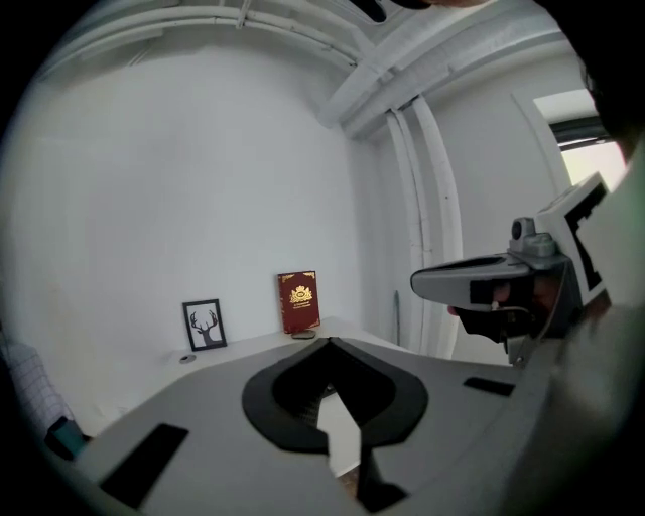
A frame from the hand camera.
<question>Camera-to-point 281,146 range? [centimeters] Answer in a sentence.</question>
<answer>It's about 69.9 centimeters away.</answer>
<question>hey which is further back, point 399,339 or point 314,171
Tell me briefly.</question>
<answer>Farther: point 399,339</answer>
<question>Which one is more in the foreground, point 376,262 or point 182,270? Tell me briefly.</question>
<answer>point 182,270</answer>
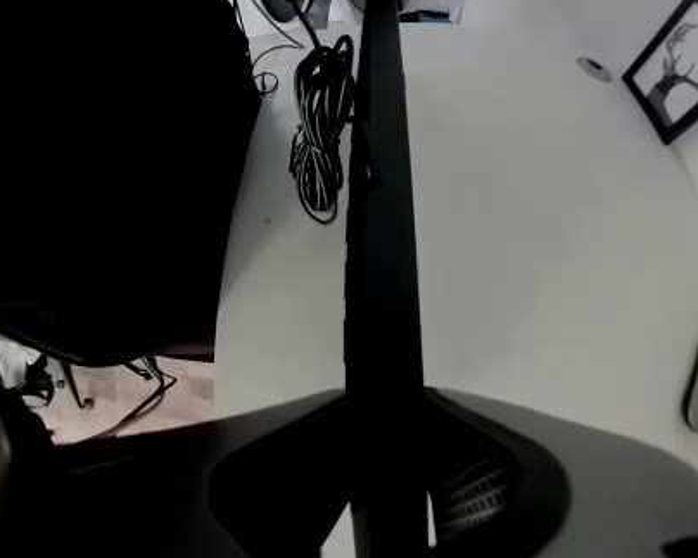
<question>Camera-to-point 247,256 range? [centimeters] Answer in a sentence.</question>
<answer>It's about 23.6 centimeters away.</answer>
